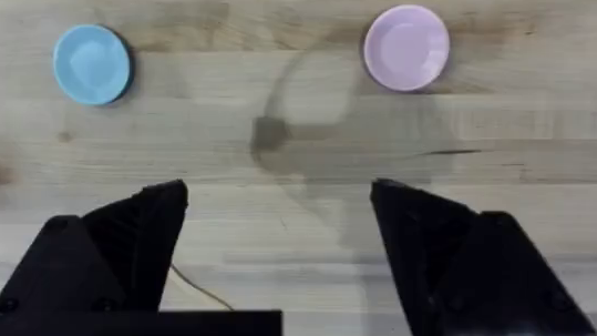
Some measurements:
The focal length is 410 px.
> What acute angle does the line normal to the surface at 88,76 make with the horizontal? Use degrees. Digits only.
87
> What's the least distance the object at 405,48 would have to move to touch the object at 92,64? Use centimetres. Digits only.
22.9
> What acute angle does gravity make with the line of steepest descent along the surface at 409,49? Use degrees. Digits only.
88
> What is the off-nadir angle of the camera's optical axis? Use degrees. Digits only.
11
